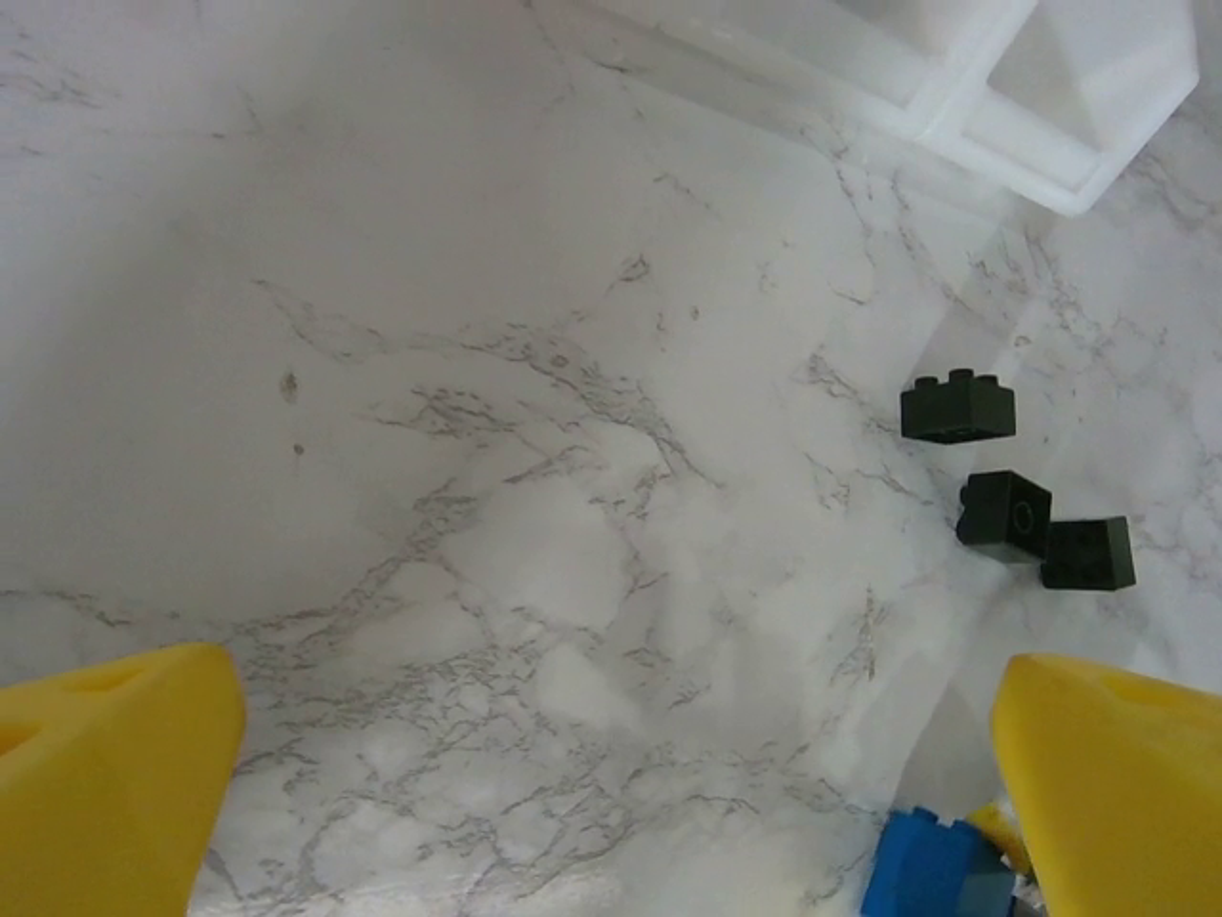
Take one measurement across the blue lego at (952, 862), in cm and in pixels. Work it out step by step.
Real size ≈ 4.1 cm
Opposite edges: (875, 862), (1001, 862)
Size in the image = 1001 - 875 = 126 px
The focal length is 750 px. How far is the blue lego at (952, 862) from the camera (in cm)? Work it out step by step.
Distance = focal length · real size / size in the image = 750 · 4.1 / 126 = 24.4 cm
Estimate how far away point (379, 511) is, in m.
0.197
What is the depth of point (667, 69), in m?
0.266
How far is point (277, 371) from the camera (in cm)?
18.8
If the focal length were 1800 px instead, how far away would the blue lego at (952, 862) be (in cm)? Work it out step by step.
Distance = focal length · real size / size in the image = 1800 · 4.1 / 126 = 58.6 cm
